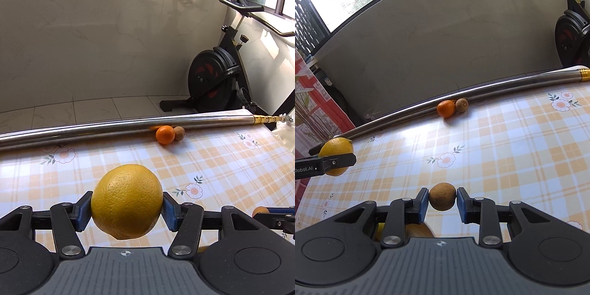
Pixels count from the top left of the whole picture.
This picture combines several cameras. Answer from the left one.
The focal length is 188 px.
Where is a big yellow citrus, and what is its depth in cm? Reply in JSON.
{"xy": [126, 201], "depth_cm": 10.7}
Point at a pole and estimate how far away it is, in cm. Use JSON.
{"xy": [80, 133], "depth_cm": 33.3}
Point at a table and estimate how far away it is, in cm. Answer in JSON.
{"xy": [230, 172], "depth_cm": 32.6}
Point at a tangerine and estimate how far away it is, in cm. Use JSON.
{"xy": [165, 134], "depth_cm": 34.8}
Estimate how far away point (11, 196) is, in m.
0.243
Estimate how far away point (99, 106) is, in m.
1.321
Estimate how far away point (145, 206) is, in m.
0.109
